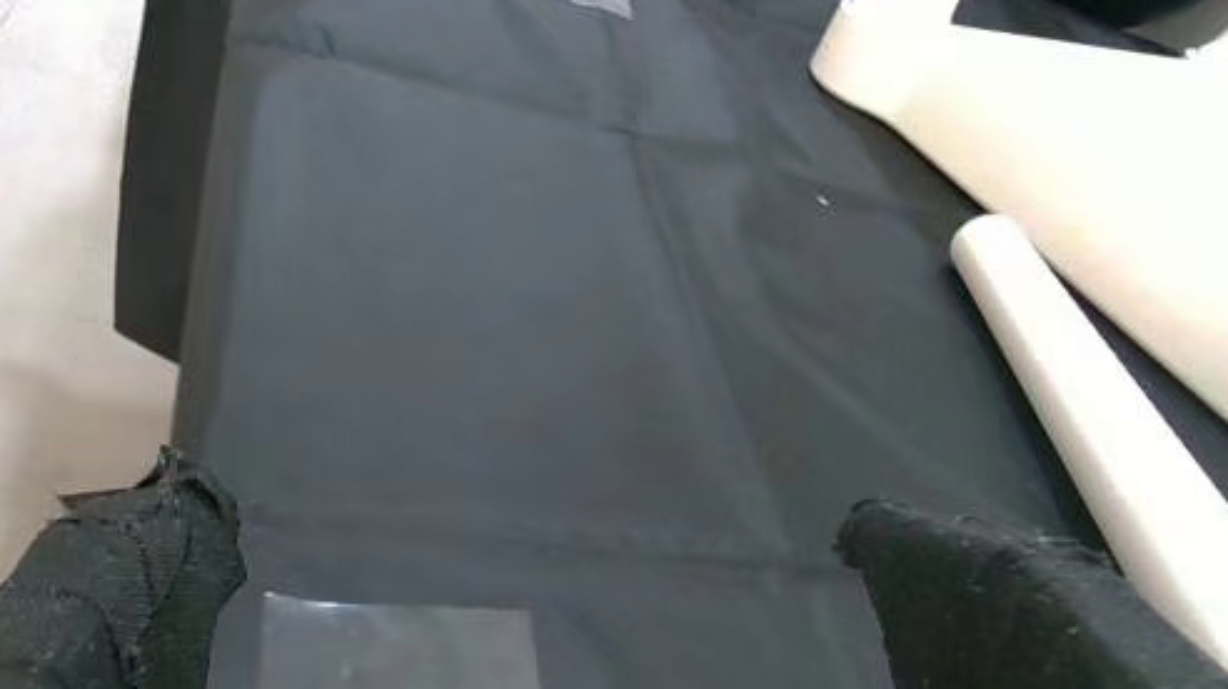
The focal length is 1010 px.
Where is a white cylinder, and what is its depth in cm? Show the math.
Pixel: (1057, 338)
Edge pixels: (1083, 495), (1169, 430)
Span in the image = sqrt((1169 - 1083)^2 + (495 - 430)^2) = 108 px
True span: about 3.5 cm
Depth = focal length * true span / span in the image = 1010 * 3.5 / 108 = 32.7 cm
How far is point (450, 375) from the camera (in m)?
0.25
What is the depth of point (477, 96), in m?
0.36
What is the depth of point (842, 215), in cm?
39.4
